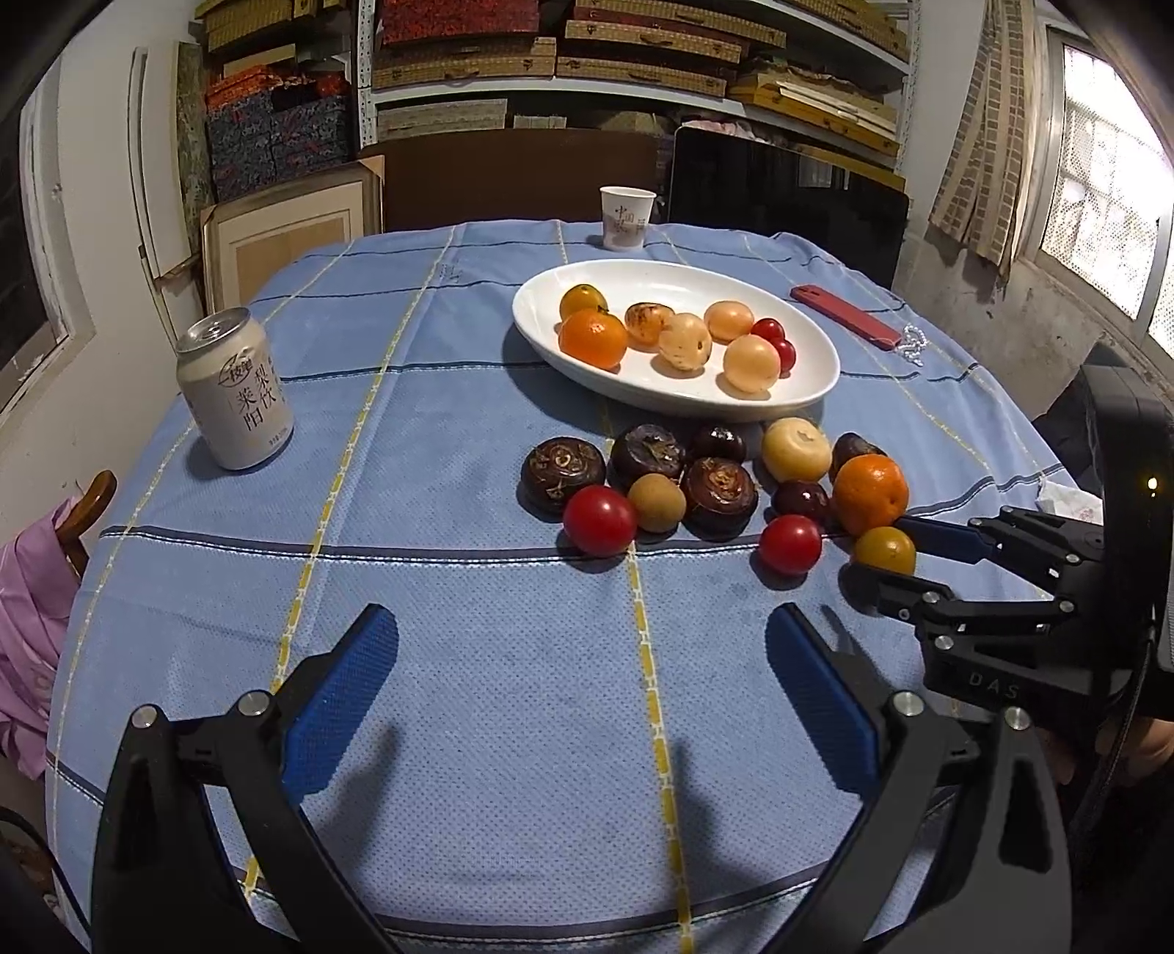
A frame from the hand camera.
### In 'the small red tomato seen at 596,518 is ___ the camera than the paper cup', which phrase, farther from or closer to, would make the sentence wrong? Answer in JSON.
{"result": "farther from"}

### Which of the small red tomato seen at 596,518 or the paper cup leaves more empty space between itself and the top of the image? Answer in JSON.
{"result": "the small red tomato"}

